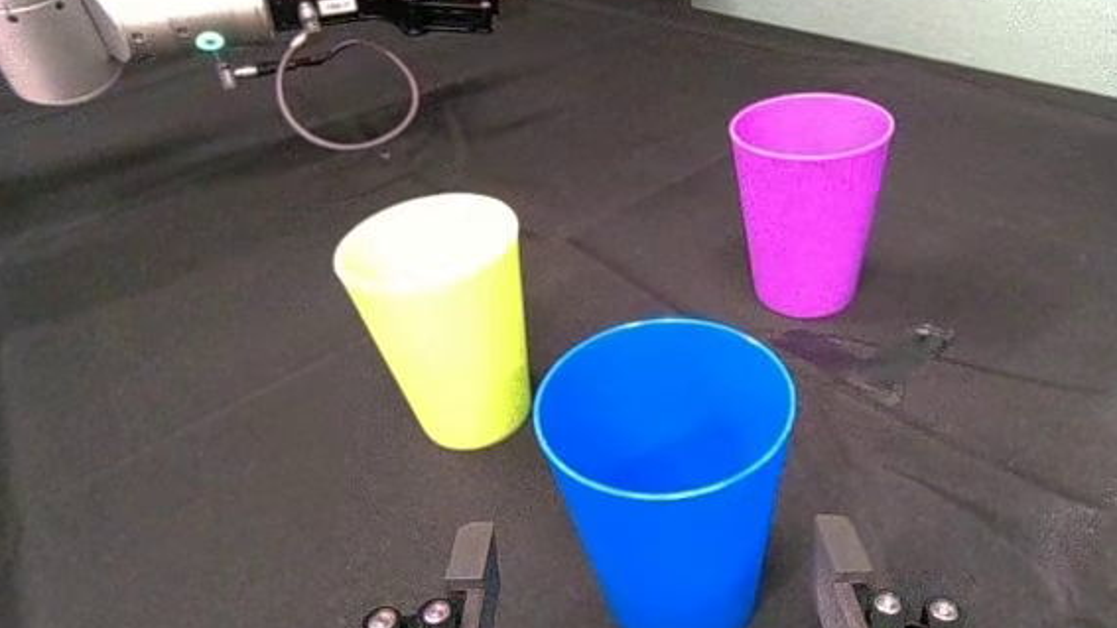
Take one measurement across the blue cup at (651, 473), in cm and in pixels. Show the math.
Physical span ~ 9.1 cm
Endpoints: (620, 627), (683, 319)
Span in the image = sqrt((683 - 620)**2 + (627 - 319)**2) = 314 px
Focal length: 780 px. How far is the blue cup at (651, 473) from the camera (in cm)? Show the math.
Depth = focal length * physical span / span in the image = 780 * 9.1 / 314 = 22.6 cm
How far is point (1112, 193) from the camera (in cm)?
39.0
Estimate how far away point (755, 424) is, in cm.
21.4
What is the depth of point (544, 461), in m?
0.29
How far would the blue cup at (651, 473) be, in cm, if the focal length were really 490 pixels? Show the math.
Depth = focal length * physical span / span in the image = 490 * 9.1 / 314 = 14.2 cm
